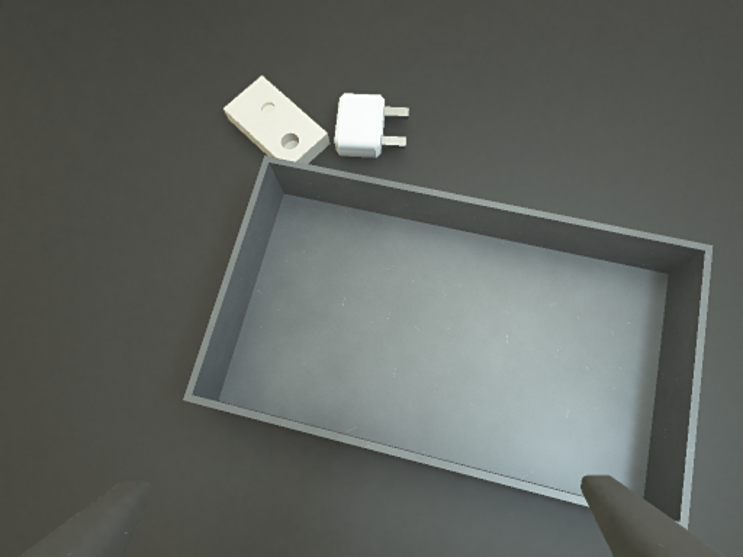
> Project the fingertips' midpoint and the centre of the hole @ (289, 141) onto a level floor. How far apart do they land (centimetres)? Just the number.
21
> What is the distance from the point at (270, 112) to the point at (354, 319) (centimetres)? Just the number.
15
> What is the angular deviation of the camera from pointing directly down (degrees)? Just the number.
17
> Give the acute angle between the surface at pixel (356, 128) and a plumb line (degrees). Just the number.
90
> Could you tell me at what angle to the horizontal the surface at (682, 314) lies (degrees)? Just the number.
90
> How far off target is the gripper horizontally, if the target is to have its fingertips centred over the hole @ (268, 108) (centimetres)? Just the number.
24
